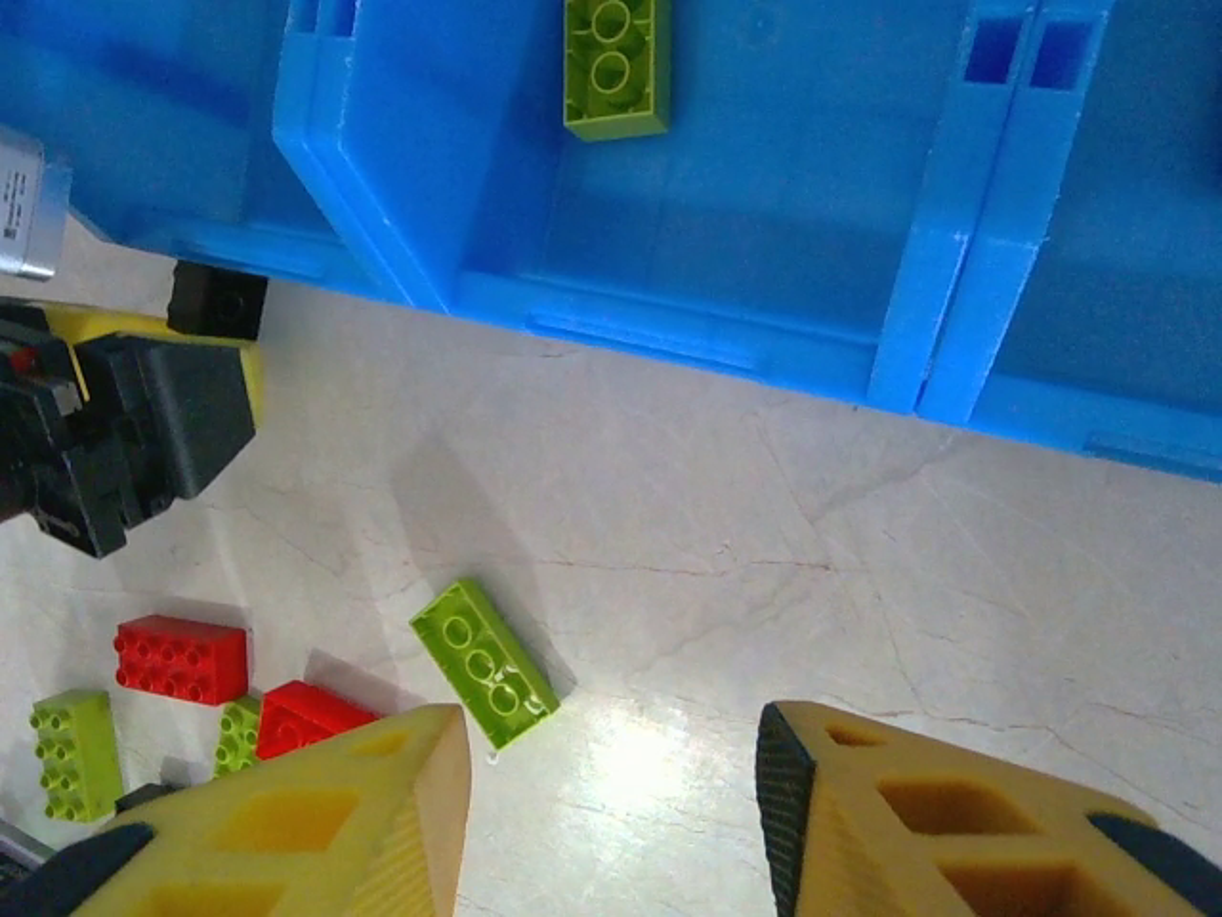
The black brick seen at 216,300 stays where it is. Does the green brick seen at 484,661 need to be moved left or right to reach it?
left
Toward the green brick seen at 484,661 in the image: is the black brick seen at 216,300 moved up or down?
down
